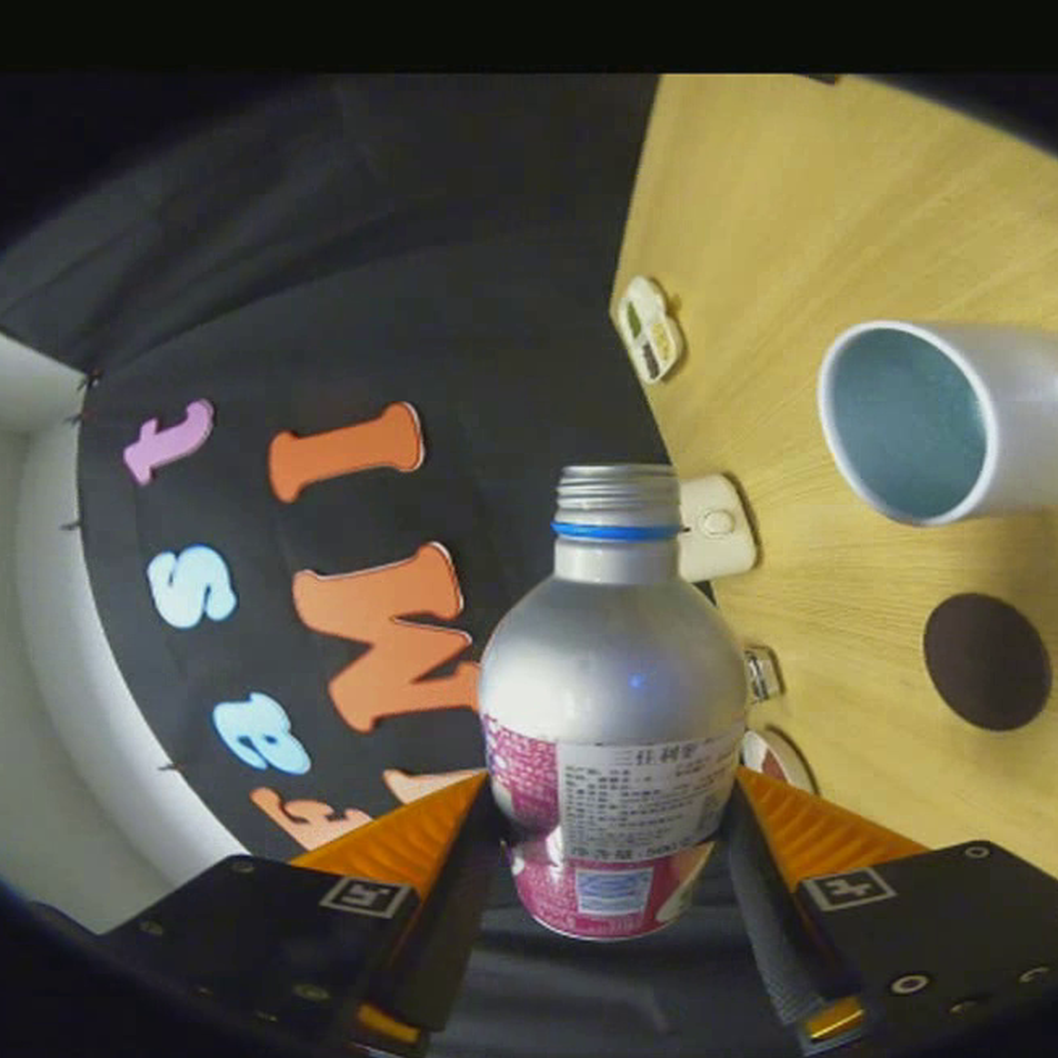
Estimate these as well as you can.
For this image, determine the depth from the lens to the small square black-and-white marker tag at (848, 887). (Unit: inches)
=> I'd estimate 3in.
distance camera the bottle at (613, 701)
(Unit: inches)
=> The depth is 4in.
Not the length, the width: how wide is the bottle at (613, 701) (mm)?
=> The bottle at (613, 701): about 59mm.
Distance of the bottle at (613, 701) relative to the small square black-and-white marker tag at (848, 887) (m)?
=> roughly 0.06m
